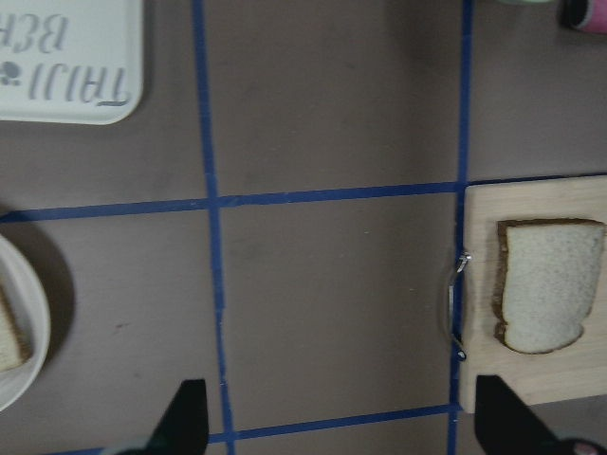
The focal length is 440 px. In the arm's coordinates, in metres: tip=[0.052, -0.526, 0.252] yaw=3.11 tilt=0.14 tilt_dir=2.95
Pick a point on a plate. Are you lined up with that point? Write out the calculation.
Plate: pixel (22, 286)
Spot straight below the gripper: (279, 253)
Gap right in the picture ≈ -0.231 m
Gap up in the picture ≈ -0.020 m
Picture right, in the arm's axes = (cos(yaw), sin(yaw)) = (cos(3.11), sin(3.11)) = (-1.000, 0.032)
Picture up, in the arm's axes = (-sin(yaw), cos(yaw)) = (-0.032, -1.000)
Move = gap right * picture right + gap up * picture up = -0.231 * (-1.000, 0.032) + (-0.020) * (-0.032, -1.000) = (0.232, 0.013) m
New position = tip + move = (0.052, -0.526) + (0.232, 0.013) = (0.284, -0.513) m
Length of the move = sqrt(0.232^2 + 0.013^2) = 0.232 m
Lined up (within 0.02 m)? 0.232 >= 0.02, so no
